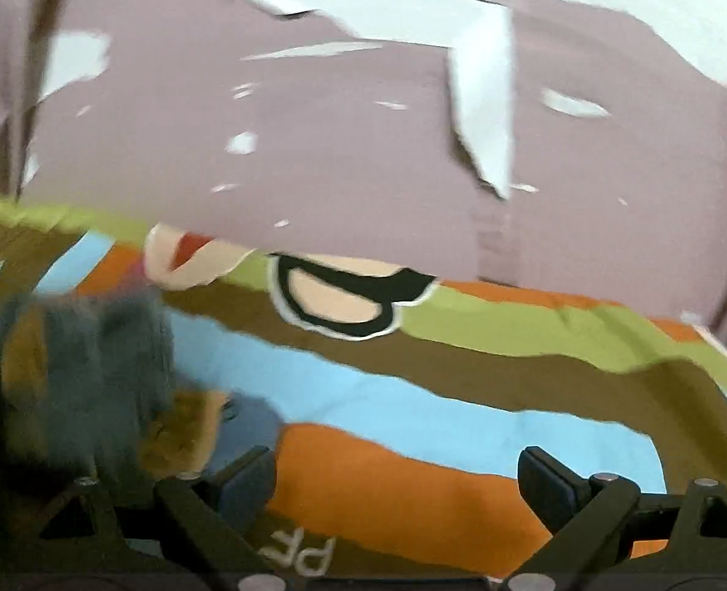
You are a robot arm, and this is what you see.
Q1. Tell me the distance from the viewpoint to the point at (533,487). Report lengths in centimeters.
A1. Somewhere near 11.8 cm.

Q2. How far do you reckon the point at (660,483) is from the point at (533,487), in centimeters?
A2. It comes to 17.5 cm.

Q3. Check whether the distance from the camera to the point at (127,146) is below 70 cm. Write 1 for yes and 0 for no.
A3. 1

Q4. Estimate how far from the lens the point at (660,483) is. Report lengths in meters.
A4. Roughly 0.220 m from the viewpoint.

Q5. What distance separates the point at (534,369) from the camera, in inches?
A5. Somewhere near 12.7 in.

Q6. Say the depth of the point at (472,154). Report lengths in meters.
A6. Roughly 0.423 m.

